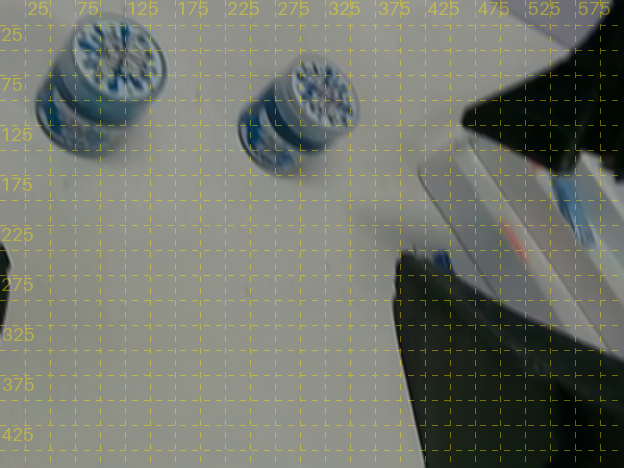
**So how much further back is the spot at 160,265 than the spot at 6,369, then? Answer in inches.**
3.2

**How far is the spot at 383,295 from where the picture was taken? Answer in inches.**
22.4

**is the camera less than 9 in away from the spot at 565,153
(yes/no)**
no

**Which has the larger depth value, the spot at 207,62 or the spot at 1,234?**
spot at 207,62

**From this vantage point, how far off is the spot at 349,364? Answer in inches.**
20.6

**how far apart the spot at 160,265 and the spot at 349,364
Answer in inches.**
6.2

